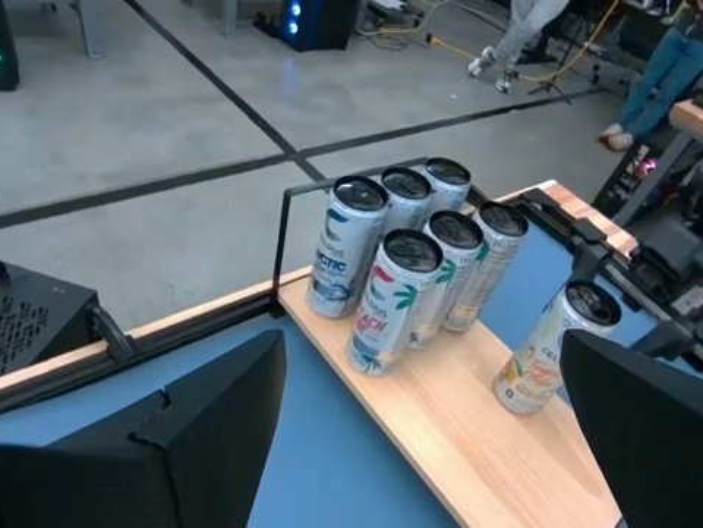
The camera's distance to the surface at (x=224, y=68) is greater than its distance to the surface at (x=227, y=206) by 88cm.
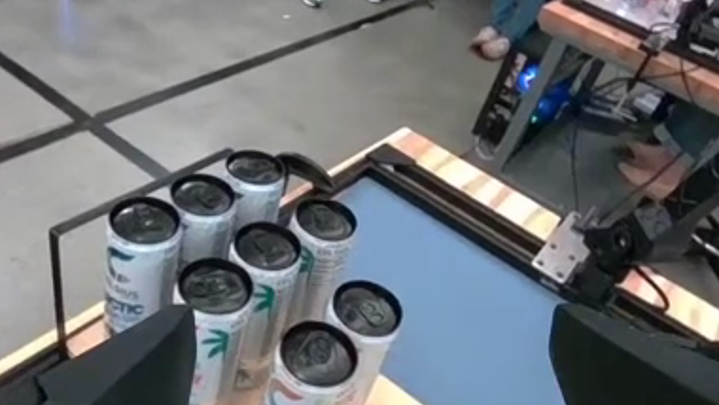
The camera's distance to the surface at (x=332, y=46) is greater than its distance to the surface at (x=205, y=120) by 77cm.
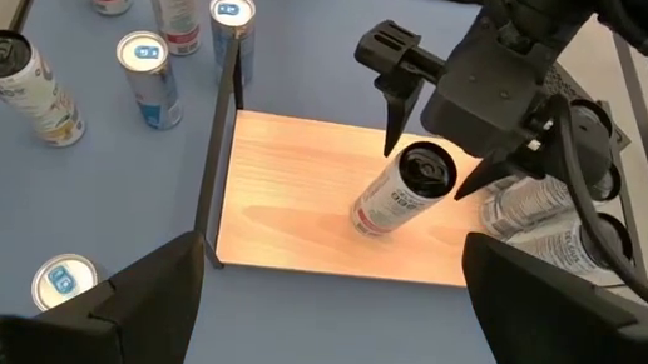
The camera's distance to the surface at (x=248, y=265) is greater than its distance to the surface at (x=612, y=237) by 7cm.
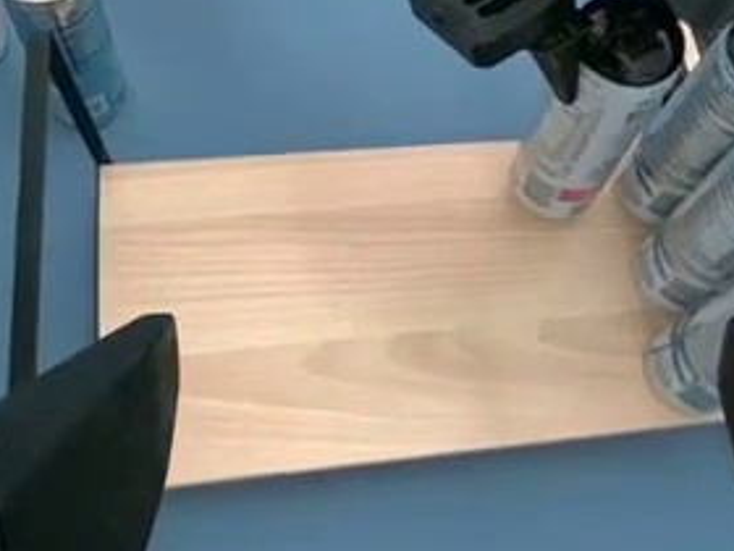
The camera's distance to the surface at (x=651, y=381) is greater than its distance to the surface at (x=551, y=11) by 17cm.
